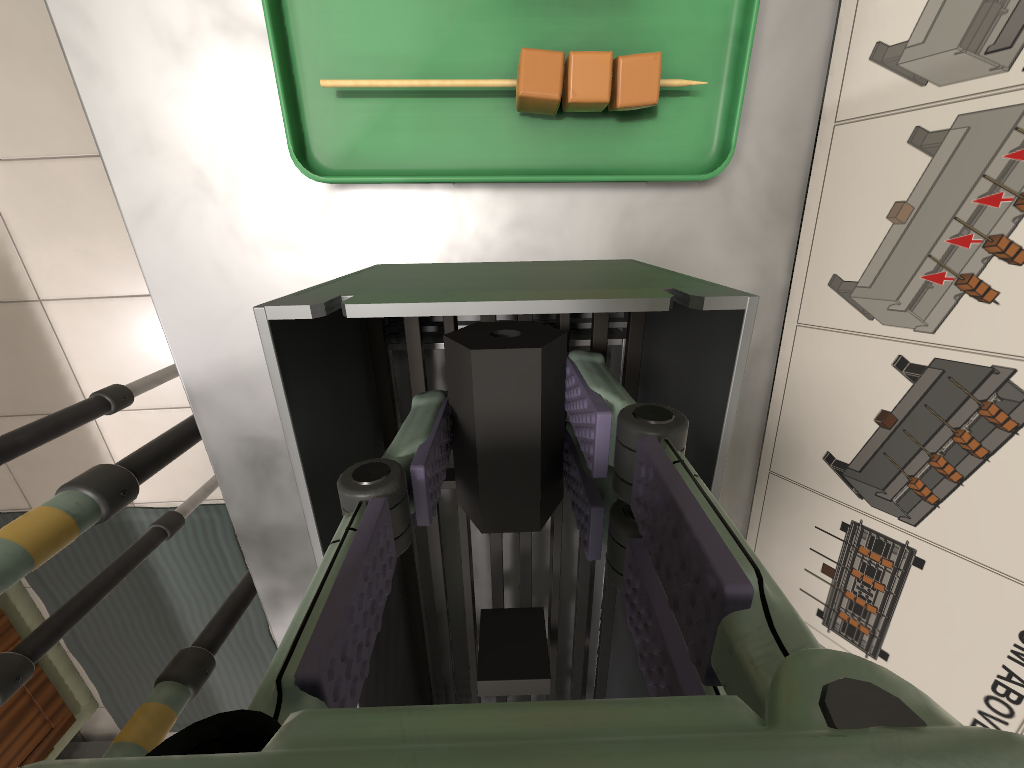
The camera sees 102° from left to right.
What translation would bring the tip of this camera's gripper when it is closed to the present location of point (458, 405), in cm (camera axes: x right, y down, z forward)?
(-1.5, -1.0, -0.1)

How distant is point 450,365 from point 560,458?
4.9 cm

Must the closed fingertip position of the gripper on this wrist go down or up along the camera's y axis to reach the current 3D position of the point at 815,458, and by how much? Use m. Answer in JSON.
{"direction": "down", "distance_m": 0.028}

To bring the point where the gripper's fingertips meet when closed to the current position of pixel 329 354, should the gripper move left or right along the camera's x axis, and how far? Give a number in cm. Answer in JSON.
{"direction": "left", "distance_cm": 5.5}

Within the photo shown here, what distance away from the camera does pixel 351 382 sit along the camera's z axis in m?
0.14

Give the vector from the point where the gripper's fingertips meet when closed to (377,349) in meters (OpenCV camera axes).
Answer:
(-0.051, -0.030, 0.030)

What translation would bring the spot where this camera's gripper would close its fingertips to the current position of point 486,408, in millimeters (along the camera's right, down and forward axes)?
(-6, -10, -12)

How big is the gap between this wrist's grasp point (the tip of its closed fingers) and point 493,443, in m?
0.009

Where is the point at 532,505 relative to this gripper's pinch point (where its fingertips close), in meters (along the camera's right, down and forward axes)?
(0.008, 0.022, 0.001)

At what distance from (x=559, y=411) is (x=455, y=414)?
0.03 meters

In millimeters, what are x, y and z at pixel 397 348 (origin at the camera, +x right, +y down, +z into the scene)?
(-49, -15, 176)

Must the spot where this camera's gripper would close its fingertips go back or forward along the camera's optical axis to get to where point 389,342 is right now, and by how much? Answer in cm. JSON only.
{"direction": "forward", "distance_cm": 4.8}

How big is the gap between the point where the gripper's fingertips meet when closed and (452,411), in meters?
0.02

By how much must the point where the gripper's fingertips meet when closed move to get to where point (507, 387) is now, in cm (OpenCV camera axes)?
(0.0, -1.6, -1.4)

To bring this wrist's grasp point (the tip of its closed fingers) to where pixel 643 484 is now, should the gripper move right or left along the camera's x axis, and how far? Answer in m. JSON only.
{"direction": "right", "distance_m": 0.027}

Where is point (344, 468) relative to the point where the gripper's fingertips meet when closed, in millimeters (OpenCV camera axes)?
(-54, 11, 7)

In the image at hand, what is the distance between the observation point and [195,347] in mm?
249

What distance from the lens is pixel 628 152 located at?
0.702ft

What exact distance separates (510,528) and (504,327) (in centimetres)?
6.5

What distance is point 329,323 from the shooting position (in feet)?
0.42
